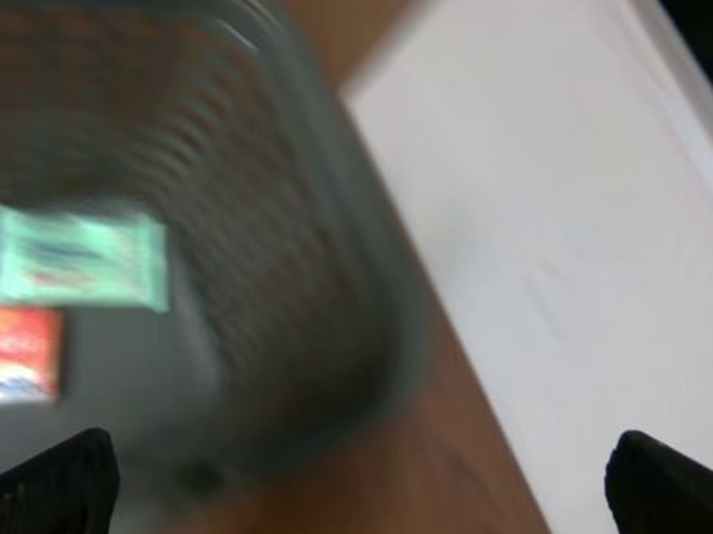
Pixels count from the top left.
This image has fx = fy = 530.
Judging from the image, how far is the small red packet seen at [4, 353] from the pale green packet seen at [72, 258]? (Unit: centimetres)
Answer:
approx 9.4 cm
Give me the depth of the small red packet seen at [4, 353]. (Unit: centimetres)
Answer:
It's 40.8 cm away.
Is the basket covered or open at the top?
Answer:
It's open at the top, so you can see down inside it.
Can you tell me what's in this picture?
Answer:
A blurry close view shows a dark mesh-sided basket holding a green packet and a red one, on a brown wood-like surface beside a large plain white surface, with black gripper tips at the lower edges.
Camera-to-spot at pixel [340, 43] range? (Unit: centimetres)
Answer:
The spot at pixel [340, 43] sits about 67.8 cm away.
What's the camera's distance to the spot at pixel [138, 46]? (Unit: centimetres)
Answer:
Somewhere near 34.2 cm.
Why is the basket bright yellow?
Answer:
The basket isn't yellow; it's a dark grey colour.
